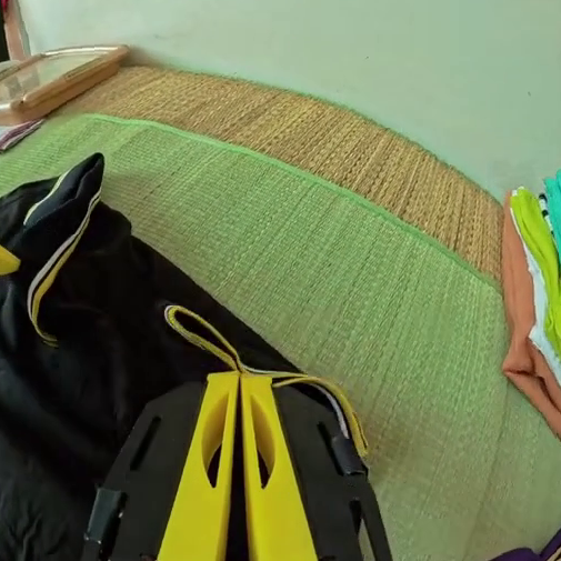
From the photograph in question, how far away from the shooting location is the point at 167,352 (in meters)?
0.257

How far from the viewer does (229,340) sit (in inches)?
10.76

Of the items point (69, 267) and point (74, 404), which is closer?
point (74, 404)

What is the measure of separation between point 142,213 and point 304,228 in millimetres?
195

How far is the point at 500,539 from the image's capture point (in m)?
0.205

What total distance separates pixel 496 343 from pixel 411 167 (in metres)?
0.327

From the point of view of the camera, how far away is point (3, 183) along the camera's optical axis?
1.254 ft

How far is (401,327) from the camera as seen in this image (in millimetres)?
328

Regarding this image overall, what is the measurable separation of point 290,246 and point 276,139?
23.1 centimetres

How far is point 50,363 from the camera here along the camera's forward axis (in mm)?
228

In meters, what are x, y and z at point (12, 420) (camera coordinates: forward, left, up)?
(0.189, 0.240, -0.106)

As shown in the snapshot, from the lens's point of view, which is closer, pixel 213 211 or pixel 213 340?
pixel 213 340

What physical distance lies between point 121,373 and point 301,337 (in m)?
0.171

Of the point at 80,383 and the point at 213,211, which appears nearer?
the point at 80,383

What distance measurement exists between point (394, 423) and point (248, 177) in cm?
34.9

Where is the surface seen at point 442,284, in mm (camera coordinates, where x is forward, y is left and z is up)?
(380, -207, 6)

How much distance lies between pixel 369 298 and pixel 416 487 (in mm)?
200

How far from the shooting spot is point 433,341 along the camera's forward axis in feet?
1.071

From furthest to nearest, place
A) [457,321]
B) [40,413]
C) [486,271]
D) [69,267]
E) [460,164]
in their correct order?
1. [460,164]
2. [486,271]
3. [457,321]
4. [69,267]
5. [40,413]

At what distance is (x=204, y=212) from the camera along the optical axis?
375 millimetres

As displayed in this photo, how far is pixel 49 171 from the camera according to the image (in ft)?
1.317

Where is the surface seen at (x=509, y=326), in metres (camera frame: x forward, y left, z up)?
(0.362, -0.309, -0.036)

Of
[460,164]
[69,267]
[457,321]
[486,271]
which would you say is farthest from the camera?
[460,164]
